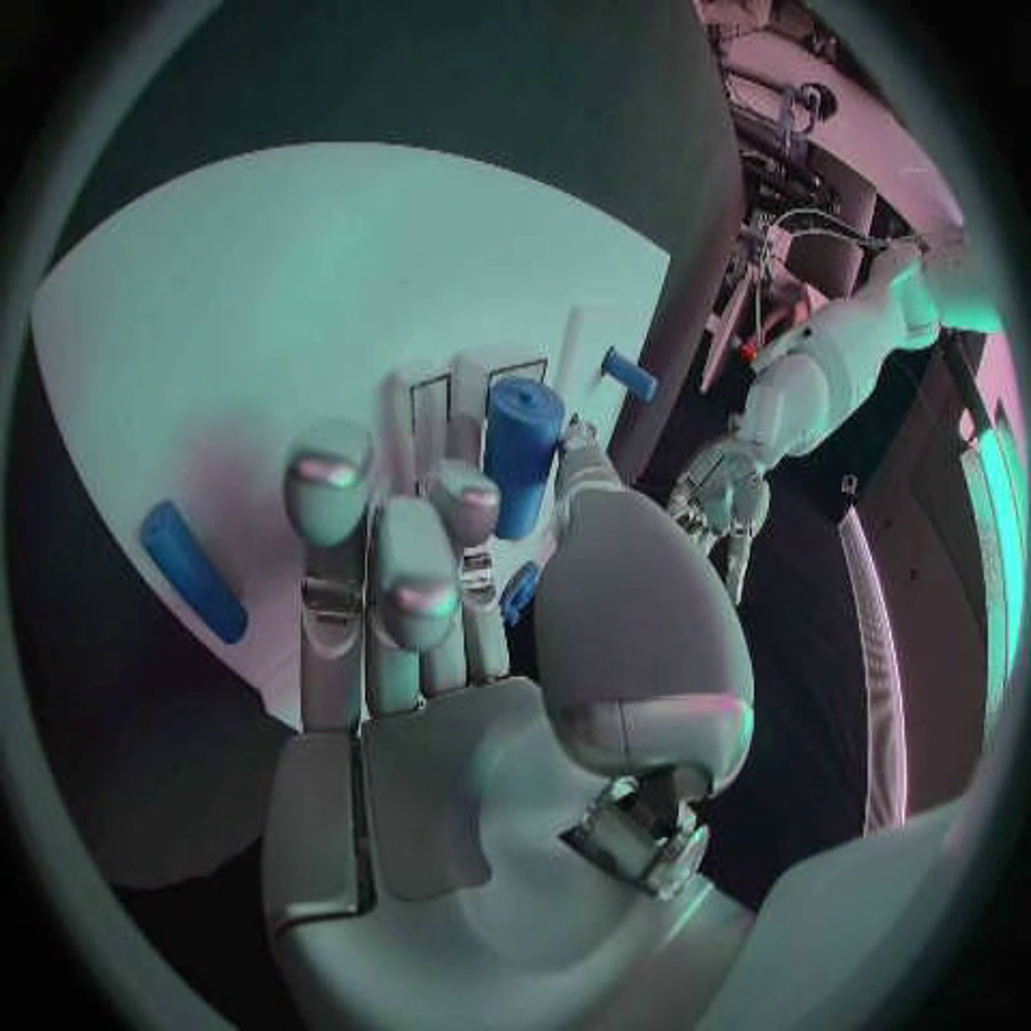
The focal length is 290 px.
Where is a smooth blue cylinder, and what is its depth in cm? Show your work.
Pixel: (643, 385)
Edges: (606, 357), (654, 393)
Apparent size = sqrt((654 - 606)^2 + (393 - 357)^2) = 60 px
Physical size: about 4.3 cm
Depth = focal length * physical size / apparent size = 290 * 4.3 / 60 = 20.8 cm
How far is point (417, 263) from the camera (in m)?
0.086
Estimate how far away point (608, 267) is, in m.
0.165
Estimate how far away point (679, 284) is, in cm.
28.1
